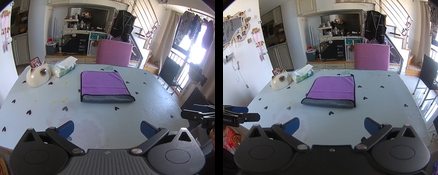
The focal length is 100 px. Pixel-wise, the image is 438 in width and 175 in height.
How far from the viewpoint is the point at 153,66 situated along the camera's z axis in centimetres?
274.3

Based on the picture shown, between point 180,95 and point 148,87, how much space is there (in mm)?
2176

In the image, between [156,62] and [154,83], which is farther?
[156,62]

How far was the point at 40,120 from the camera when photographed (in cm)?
36.7

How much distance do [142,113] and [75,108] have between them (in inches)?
13.67

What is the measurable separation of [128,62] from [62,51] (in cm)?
156.9

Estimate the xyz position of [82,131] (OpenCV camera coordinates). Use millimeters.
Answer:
(-100, 134, 383)

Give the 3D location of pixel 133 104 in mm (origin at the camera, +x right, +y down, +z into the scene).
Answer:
(149, 35, 558)

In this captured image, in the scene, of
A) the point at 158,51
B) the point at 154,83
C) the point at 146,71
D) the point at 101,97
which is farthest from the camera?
the point at 158,51

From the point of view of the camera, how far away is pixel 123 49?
1952 mm

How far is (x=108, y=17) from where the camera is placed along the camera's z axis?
6.106 ft

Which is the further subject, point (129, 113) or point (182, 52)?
point (182, 52)

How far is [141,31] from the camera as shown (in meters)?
1.853

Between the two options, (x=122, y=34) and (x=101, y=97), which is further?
(x=122, y=34)

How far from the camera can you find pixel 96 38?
1873 mm

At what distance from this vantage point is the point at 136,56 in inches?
93.88

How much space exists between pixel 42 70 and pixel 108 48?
5.462 ft

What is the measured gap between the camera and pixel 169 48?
2.311m

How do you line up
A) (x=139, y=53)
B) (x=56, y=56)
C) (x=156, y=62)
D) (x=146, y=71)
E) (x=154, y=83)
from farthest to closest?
1. (x=156, y=62)
2. (x=139, y=53)
3. (x=56, y=56)
4. (x=146, y=71)
5. (x=154, y=83)

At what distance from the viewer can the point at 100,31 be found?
2.005 metres

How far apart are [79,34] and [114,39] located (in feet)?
2.518

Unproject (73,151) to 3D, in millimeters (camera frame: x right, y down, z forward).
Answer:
(-24, 37, 60)

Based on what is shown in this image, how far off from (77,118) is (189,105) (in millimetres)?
1272
